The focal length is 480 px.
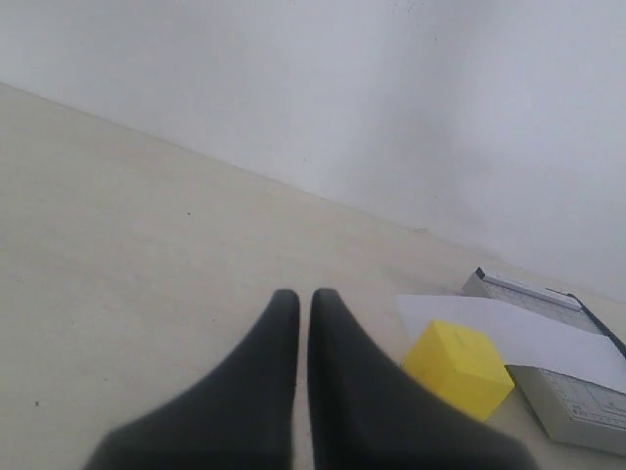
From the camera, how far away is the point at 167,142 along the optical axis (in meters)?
0.672

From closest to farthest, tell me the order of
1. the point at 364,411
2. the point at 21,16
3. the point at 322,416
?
the point at 364,411
the point at 322,416
the point at 21,16

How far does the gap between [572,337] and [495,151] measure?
0.275 metres

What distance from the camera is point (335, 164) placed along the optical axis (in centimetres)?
70.5

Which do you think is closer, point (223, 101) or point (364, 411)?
point (364, 411)

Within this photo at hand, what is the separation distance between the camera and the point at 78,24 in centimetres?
58.8

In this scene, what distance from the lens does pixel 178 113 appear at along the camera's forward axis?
2.136ft

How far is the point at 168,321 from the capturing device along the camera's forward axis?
38.6cm

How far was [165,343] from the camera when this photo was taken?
366 mm

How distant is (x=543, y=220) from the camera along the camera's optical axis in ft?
2.560

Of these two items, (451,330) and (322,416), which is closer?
(322,416)

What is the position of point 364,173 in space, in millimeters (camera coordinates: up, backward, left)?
(59, -716, -79)

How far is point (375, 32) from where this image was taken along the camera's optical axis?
2.021ft

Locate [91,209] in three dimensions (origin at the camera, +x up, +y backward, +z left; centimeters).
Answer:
(0.4, -47.1, 21.3)

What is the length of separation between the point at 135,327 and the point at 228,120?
0.363m

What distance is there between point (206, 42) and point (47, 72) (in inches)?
8.09

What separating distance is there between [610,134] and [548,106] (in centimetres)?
11.3

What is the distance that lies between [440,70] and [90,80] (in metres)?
0.456

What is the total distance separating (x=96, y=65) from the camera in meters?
0.612

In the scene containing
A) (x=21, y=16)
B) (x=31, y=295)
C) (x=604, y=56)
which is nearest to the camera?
(x=31, y=295)

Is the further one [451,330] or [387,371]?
[451,330]

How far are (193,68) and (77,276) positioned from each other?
1.098ft

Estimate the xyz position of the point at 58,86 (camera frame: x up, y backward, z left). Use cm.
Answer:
(16.2, -62.4, 32.5)
